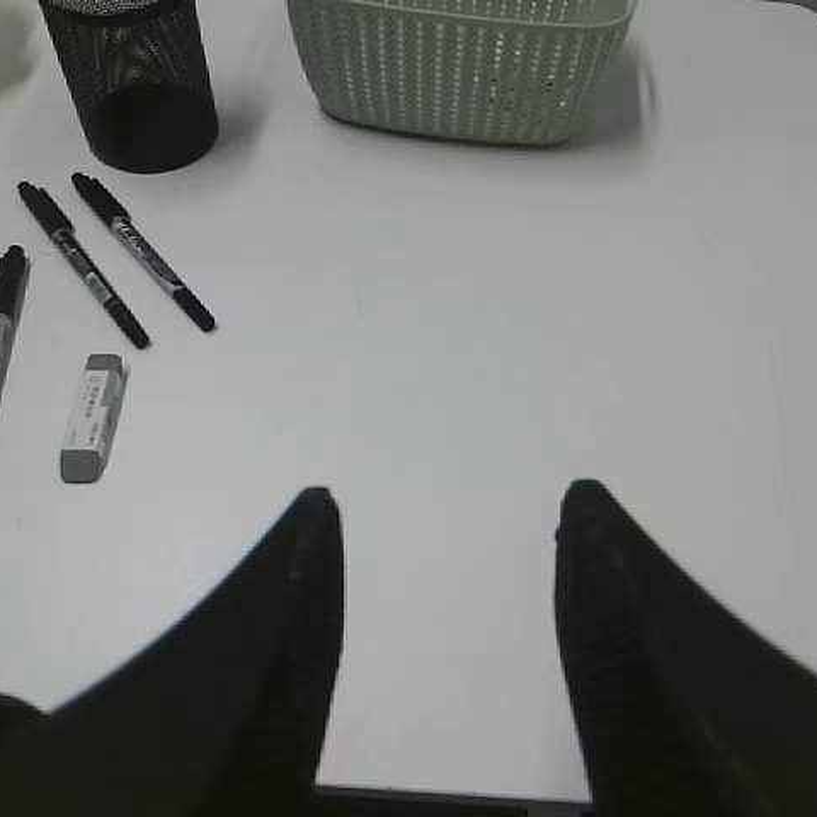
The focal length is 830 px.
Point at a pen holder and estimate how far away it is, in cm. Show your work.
Pixel: (131, 58)
Edges: (72, 92), (205, 66)
Apparent size = sqrt((205 - 72)**2 + (92 - 66)**2) = 136 px
True size ~ 7.1 cm
Depth = focal length * true size / apparent size = 830 * 7.1 / 136 = 43.3 cm
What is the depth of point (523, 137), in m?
0.503
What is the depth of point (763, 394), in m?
0.410
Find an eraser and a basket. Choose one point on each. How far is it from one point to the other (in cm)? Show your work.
Eraser: pixel (94, 417), depth ~ 36.6 cm
Basket: pixel (506, 72), depth ~ 46.2 cm
Gap in the image plane ~ 26.2 cm
Depth gap = 46.2 - 36.6 = 9.6 cm
Distance = sqrt(gap in the image plane**2 + depth gap**2) = sqrt(26.2**2 + 9.6**2) = 27.9 cm
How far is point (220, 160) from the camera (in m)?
0.487
